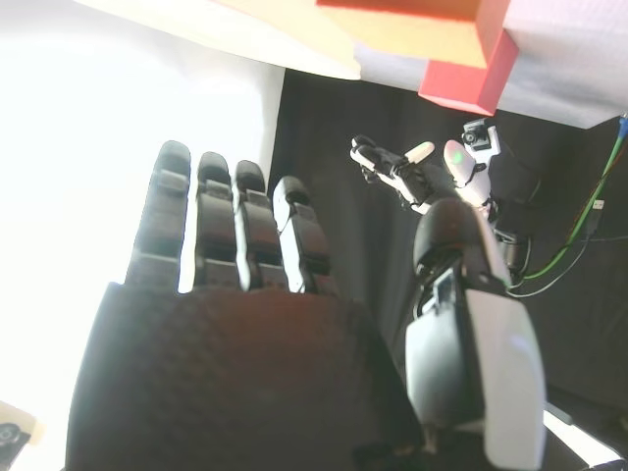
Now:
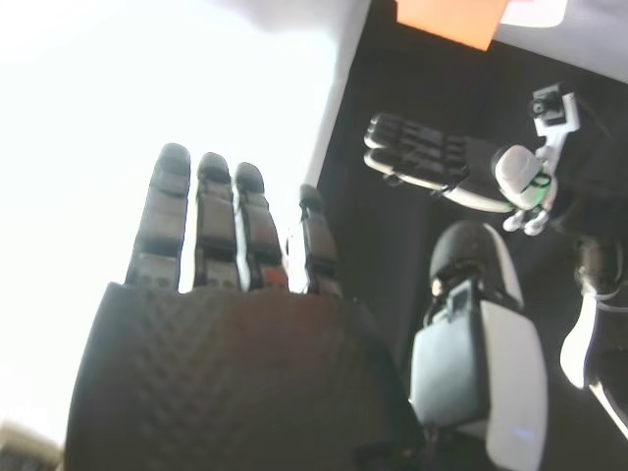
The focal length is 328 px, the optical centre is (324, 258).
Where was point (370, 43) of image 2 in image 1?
[292, 97]
